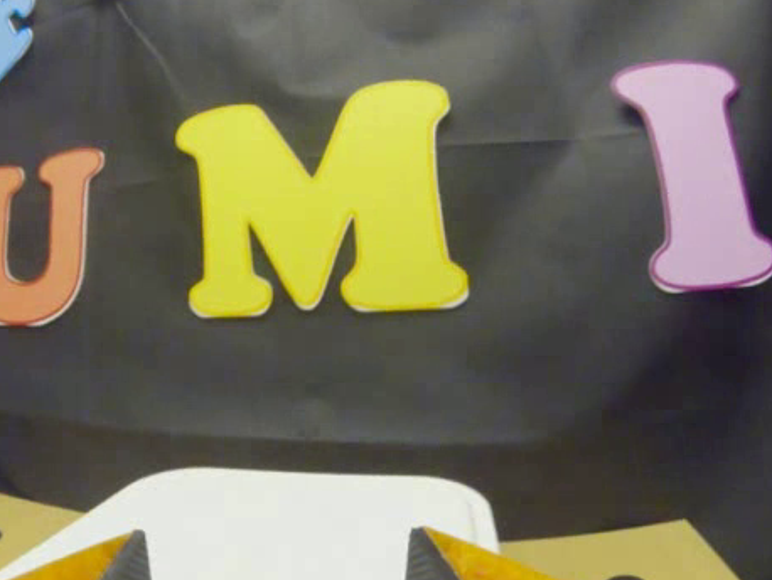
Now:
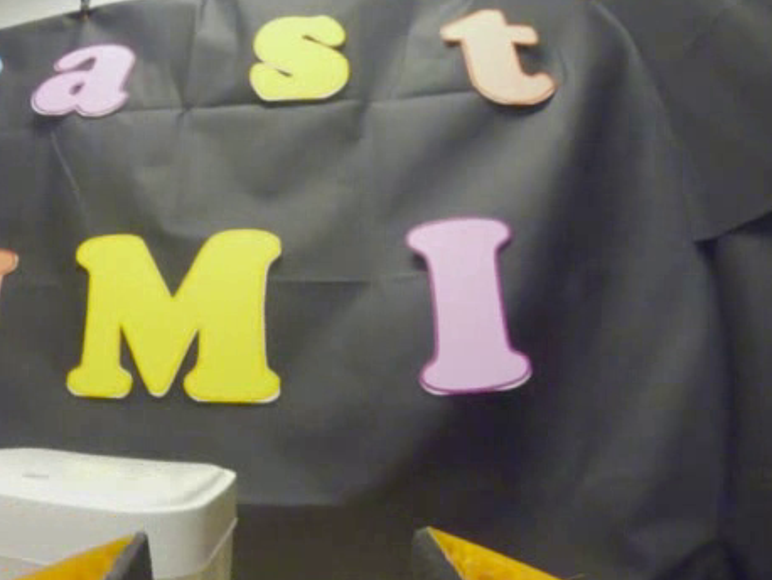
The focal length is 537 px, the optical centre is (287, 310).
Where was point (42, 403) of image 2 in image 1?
[164, 332]
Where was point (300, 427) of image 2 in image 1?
[496, 340]
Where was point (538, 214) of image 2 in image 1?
[758, 64]
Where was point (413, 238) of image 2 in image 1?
[620, 85]
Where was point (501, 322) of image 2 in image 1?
[741, 195]
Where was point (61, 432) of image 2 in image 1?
[192, 367]
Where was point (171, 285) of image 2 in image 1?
[307, 162]
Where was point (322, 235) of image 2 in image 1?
[497, 84]
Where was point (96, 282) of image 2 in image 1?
[208, 169]
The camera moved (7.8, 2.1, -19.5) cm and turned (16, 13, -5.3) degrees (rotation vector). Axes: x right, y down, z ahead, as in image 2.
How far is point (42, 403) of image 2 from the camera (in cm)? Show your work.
In image 1: (164, 332)
Lens distortion: too large to triangulate
Depth: about 81.6 cm
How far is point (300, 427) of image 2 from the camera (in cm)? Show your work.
In image 1: (496, 340)
Lens distortion: too large to triangulate
Depth: about 76.7 cm
